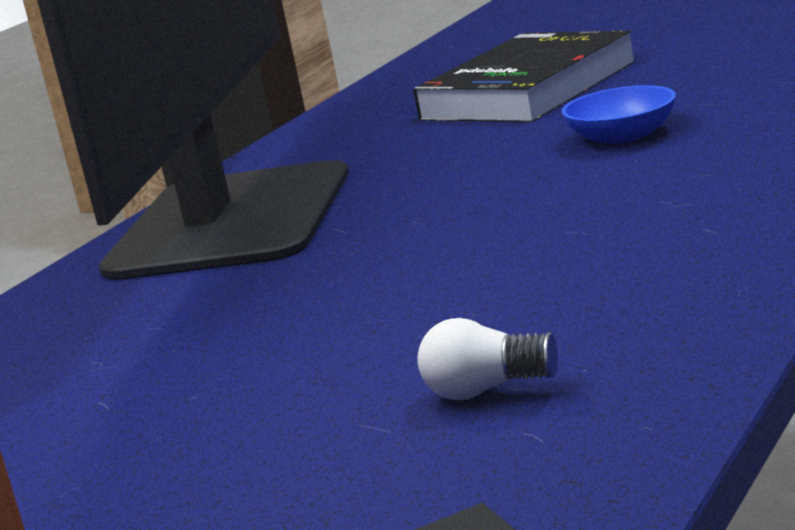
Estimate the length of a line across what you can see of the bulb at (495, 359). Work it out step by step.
Actual size ≈ 7.8 cm
Edges: (417, 359), (557, 359)
Apparent size = 557 - 417 = 140 px
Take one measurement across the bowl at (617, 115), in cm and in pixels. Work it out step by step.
Actual size ≈ 8.5 cm
Edges: (567, 123), (671, 108)
Apparent size = √((671 - 567)² + (123 - 108)²) = 105 px
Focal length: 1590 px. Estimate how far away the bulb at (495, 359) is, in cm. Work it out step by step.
Depth = focal length × actual size / apparent size = 1590 × 7.8 / 140 = 88.6 cm
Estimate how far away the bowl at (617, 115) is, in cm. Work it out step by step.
Depth = focal length × actual size / apparent size = 1590 × 8.5 / 105 = 128.7 cm
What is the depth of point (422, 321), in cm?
103.0
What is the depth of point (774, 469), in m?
2.170
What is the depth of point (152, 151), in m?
1.137
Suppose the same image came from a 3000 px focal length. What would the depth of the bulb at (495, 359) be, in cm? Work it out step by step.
Depth = focal length × actual size / apparent size = 3000 × 7.8 / 140 = 167.1 cm
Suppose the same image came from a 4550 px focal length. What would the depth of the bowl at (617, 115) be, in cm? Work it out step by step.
Depth = focal length × actual size / apparent size = 4550 × 8.5 / 105 = 368.3 cm
